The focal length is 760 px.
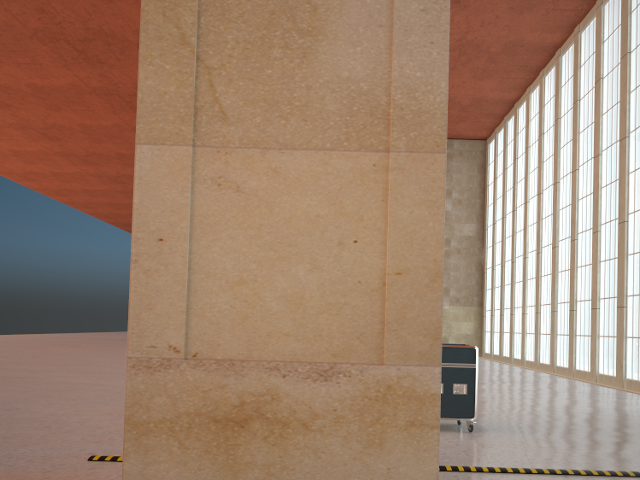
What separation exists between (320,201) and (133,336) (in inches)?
87.5

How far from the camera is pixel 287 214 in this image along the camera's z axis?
7.40 metres

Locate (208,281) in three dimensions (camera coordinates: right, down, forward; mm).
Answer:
(-1074, 404, 7341)

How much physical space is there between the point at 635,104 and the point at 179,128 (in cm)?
2761

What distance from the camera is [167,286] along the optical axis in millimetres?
7314

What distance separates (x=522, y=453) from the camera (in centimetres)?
1100

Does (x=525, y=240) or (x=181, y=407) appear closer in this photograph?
(x=181, y=407)

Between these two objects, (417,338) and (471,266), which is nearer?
(417,338)

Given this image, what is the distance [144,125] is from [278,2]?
1.79 metres

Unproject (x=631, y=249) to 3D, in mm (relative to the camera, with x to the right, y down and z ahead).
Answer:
(12601, 395, 30362)

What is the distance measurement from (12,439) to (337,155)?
7.05m

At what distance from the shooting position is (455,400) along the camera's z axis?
43.1 ft

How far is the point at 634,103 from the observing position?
30881 mm

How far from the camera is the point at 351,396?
23.5 feet

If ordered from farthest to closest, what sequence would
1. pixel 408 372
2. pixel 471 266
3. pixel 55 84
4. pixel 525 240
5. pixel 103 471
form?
pixel 471 266 > pixel 55 84 > pixel 525 240 > pixel 103 471 > pixel 408 372

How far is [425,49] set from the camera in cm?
751

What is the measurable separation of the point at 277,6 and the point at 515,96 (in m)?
45.4

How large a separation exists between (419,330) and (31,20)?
3941 centimetres

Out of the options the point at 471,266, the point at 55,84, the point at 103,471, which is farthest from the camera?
the point at 471,266

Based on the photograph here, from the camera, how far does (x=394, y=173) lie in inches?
291

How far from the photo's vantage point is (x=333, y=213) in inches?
291

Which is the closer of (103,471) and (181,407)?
(181,407)

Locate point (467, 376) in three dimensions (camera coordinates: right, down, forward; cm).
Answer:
(262, 241, 1318)
